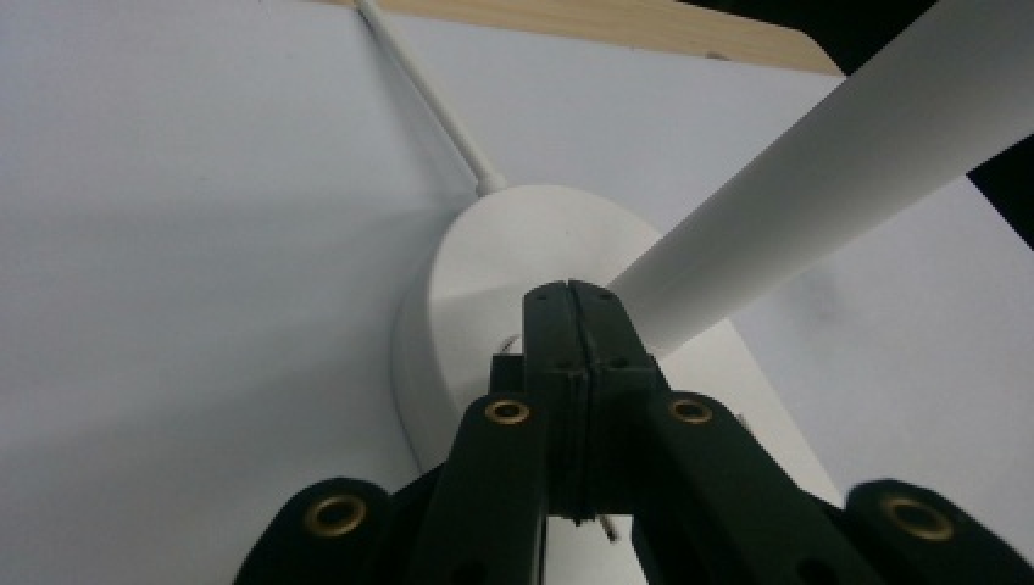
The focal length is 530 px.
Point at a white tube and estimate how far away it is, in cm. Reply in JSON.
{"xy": [932, 110], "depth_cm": 7.1}
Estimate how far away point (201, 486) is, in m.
0.108
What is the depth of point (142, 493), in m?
0.103
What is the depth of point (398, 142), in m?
0.179
